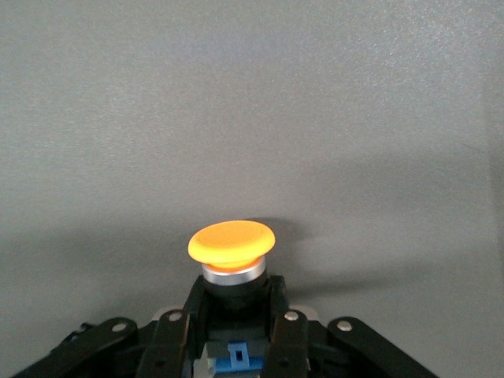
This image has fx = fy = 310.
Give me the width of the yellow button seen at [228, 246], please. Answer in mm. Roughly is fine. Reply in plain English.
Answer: Just about 39 mm.
